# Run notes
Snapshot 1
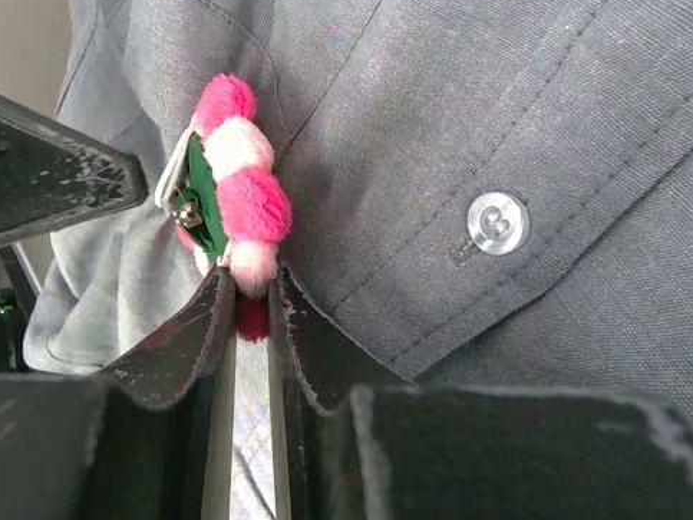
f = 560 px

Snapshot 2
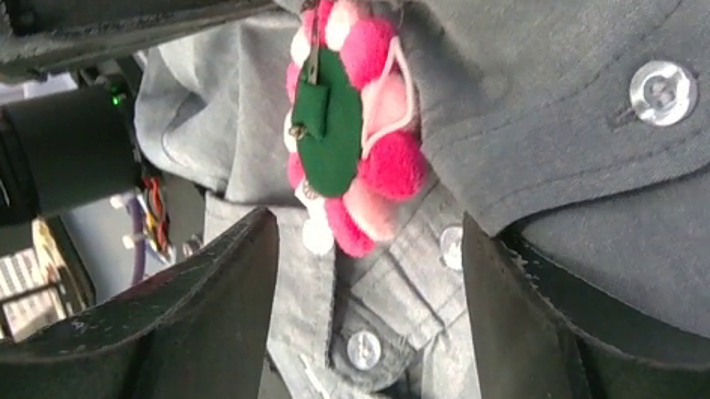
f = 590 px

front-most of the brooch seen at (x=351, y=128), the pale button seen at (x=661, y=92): The pale button
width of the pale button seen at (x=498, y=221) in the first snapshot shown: 0.011 m
